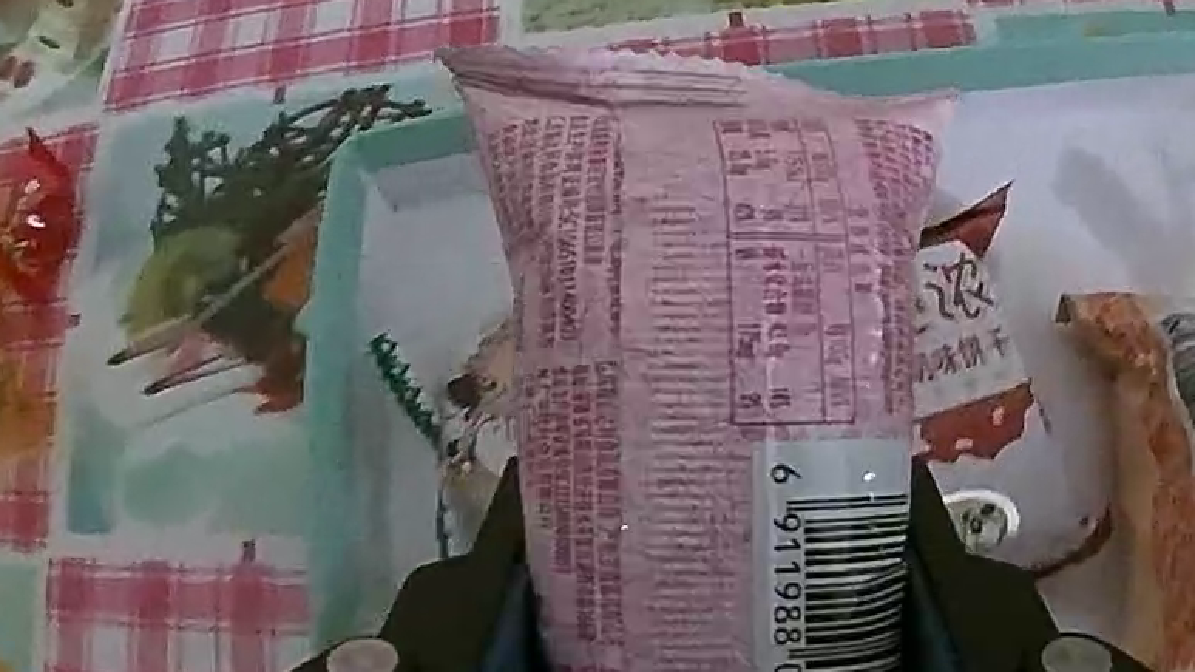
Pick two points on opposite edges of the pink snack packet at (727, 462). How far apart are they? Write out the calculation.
True span ≈ 3.9 cm
Opposite edges: (521, 467), (912, 459)
Span in the image = √((912 - 521)² + (467 - 459)²) = 391 px
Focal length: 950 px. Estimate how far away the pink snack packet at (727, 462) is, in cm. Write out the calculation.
Distance = focal length · true span / span in the image = 950 · 3.9 / 391 = 9.5 cm
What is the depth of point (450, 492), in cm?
17.7
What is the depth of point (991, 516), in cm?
16.1
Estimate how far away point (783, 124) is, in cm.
10.0
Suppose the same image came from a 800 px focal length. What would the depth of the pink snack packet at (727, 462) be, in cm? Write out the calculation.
Distance = focal length · true span / span in the image = 800 · 3.9 / 391 = 8.0 cm
